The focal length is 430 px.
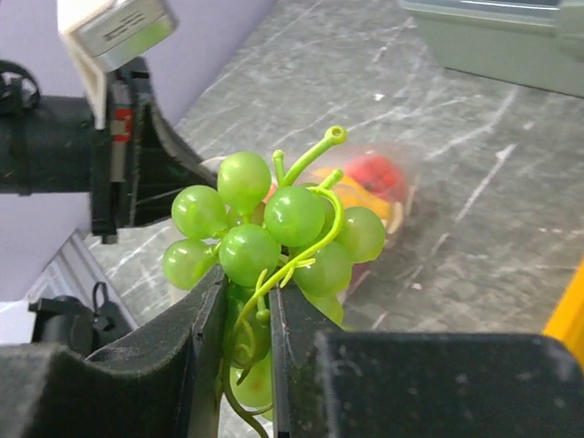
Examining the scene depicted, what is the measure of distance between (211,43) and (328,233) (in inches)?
27.99

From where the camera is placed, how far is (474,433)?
0.030 metres

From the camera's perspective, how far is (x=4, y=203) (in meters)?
0.647

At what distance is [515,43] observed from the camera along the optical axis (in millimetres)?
413

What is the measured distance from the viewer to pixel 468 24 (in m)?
0.425

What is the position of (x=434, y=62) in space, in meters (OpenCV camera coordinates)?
(0.176, -0.194, 0.546)

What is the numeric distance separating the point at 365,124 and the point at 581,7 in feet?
0.840

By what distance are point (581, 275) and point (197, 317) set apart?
1.044 ft

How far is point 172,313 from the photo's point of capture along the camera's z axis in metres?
0.096

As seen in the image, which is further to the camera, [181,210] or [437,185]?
[437,185]

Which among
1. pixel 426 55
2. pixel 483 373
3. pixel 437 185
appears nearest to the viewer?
pixel 483 373

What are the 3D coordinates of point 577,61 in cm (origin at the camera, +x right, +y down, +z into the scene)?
(24.9, -13.8, 39.0)

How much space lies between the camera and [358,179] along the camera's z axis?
1.427ft

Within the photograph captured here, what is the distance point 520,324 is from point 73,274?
0.638 m

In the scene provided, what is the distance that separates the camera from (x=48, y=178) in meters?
0.233

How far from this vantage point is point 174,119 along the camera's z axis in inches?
29.99

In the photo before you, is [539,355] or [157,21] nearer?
[539,355]

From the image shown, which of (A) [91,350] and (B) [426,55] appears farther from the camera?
(B) [426,55]

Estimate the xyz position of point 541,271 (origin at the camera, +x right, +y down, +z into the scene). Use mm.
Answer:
(216, 46, 386)

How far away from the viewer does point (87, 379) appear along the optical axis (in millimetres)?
37

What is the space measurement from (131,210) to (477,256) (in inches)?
12.44

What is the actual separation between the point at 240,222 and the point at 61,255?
0.711m

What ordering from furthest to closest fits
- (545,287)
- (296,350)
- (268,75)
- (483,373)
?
(268,75) → (545,287) → (296,350) → (483,373)
